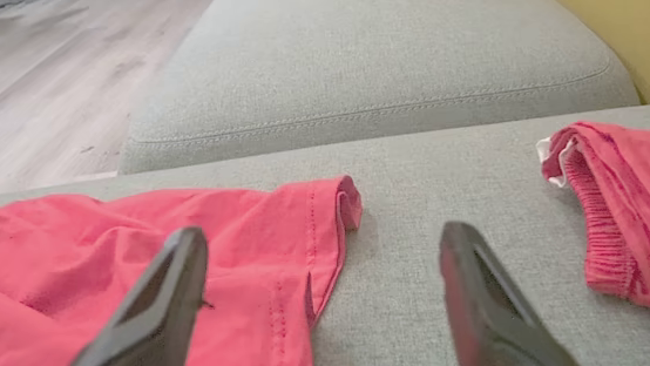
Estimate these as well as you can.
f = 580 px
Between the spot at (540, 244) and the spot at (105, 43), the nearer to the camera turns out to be the spot at (540, 244).
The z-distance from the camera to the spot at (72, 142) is 1.531 meters.
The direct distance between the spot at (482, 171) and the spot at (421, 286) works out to 0.116 meters.
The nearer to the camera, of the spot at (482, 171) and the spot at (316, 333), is the spot at (316, 333).
